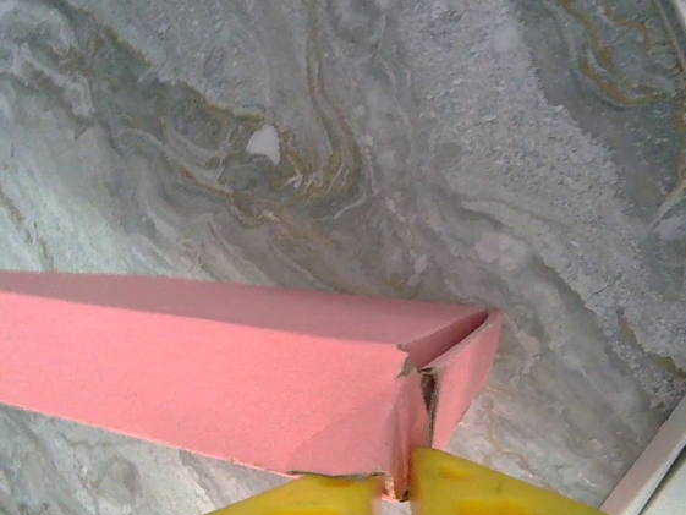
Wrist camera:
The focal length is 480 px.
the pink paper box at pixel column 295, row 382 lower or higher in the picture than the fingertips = higher
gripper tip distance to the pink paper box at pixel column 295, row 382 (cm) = 2.7
